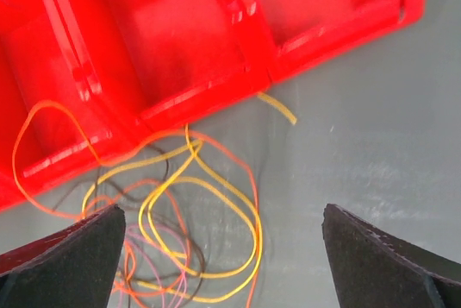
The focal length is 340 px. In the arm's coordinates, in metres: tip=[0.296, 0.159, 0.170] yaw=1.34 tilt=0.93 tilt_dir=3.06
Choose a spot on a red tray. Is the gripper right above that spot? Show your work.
Red tray: at (144, 43)
Going straight down, the gripper lands at: (259, 196)
Offset right in the picture ≈ -0.108 m
Offset up in the picture ≈ 0.142 m
Picture right, in the arm's axes = (cos(yaw), sin(yaw)) = (cos(1.34), sin(1.34)) = (0.229, 0.973)
Picture up, in the arm's axes = (-sin(yaw), cos(yaw)) = (-0.973, 0.229)
Move = offset right × picture right + offset up × picture up = -0.108 × (0.229, 0.973) + 0.142 × (-0.973, 0.229) = (-0.163, -0.073) m
Goal = tip + move = (0.296, 0.159) + (-0.163, -0.073) = (0.133, 0.086) m
Length of the move = √((-0.163)² + (-0.073)²) = 0.179 m
Lined up (within 0.02 m)? 0.179 ≥ 0.02, so no
